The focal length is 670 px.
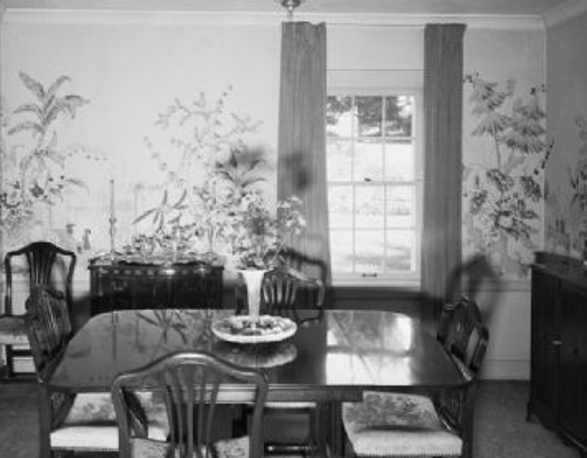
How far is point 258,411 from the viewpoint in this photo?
8.03 ft

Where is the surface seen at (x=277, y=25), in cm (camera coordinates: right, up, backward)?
(-13, 164, -529)

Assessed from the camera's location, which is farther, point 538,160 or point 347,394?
point 538,160

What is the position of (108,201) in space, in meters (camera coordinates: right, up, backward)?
(-1.50, 0.22, -5.30)

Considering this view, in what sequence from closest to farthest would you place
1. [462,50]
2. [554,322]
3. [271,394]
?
[271,394], [554,322], [462,50]

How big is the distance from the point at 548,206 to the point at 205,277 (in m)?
2.84

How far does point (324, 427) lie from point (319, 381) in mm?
589

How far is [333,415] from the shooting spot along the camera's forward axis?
318cm

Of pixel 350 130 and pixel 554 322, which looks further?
pixel 350 130

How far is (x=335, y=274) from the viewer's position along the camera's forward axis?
5.63 m

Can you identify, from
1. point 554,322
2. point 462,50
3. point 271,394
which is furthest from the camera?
point 462,50

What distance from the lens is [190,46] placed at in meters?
5.25

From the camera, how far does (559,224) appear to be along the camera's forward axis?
540cm

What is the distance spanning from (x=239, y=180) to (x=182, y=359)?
3164mm

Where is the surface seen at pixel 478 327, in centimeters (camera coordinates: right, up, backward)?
(82, -43, -309)

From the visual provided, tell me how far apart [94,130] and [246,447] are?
329cm

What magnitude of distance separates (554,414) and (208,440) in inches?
110

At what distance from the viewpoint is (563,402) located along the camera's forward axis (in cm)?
434

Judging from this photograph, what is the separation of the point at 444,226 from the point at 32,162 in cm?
335

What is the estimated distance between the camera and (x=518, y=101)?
5565 mm

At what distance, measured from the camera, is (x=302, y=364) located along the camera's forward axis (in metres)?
2.97

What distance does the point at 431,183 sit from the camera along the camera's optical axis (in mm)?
5428

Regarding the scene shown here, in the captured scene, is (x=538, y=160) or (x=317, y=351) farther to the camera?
(x=538, y=160)
